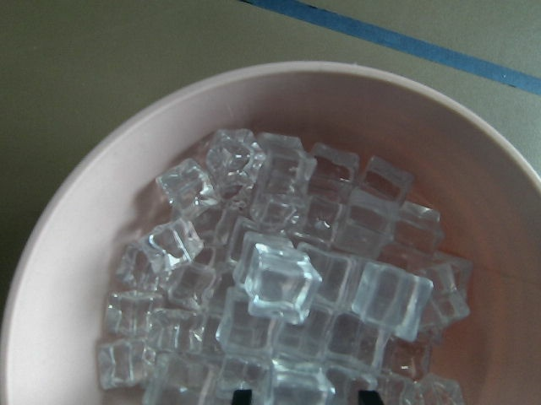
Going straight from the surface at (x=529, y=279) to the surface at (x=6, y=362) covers 7.5 inches.
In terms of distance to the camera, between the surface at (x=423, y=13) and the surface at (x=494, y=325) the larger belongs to the surface at (x=423, y=13).
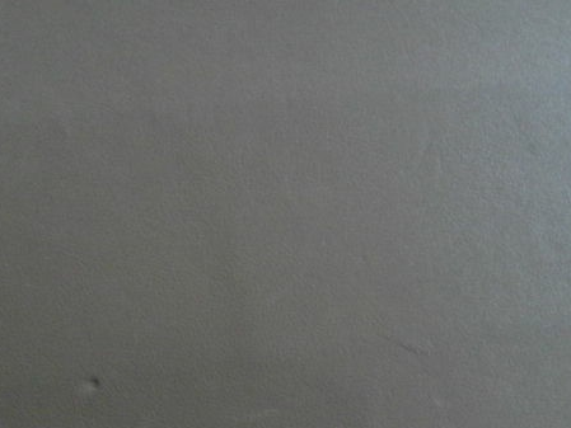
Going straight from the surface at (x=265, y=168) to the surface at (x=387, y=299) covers 2.1 inches.
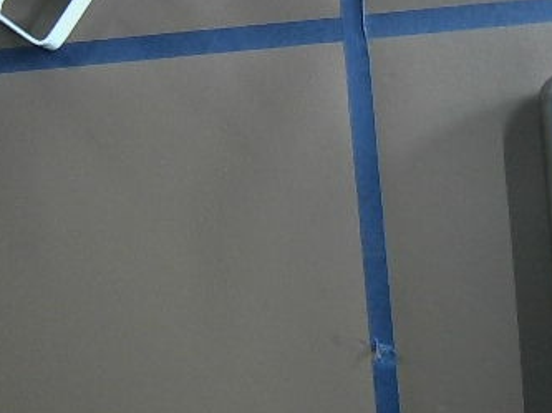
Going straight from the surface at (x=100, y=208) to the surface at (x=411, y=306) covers 5.3 inches.
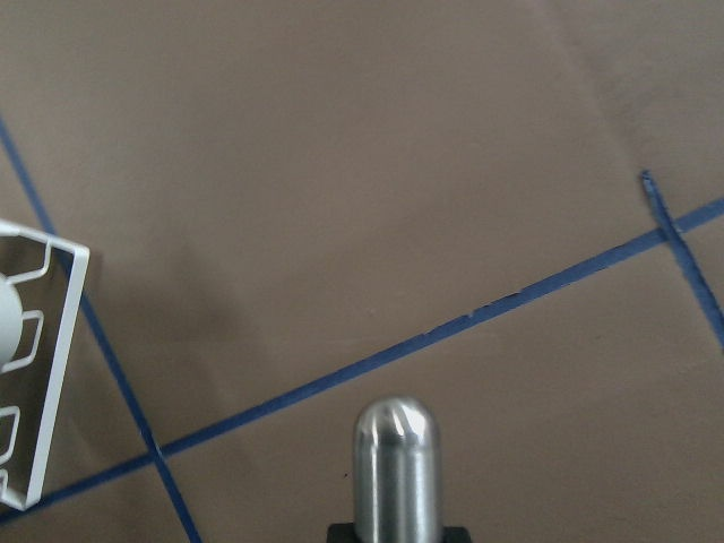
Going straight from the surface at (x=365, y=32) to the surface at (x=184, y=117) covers 5.7 inches.
